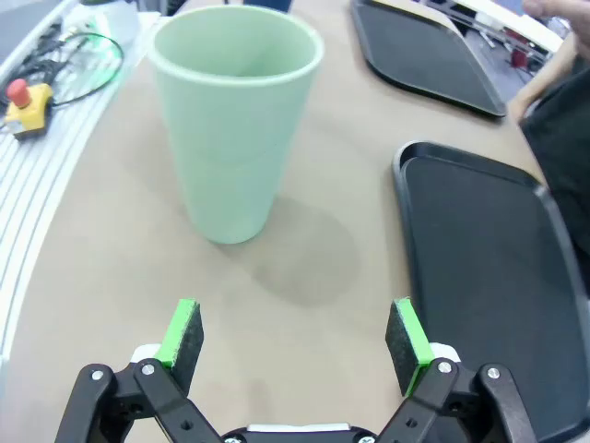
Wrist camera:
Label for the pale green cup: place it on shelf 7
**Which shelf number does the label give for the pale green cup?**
Shelf 7

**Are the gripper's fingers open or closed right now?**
Open

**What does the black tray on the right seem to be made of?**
It looks like it is made of plastic.

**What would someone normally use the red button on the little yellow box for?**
Stopping a machine in an emergency

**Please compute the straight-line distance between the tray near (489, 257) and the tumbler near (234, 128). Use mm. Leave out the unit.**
289

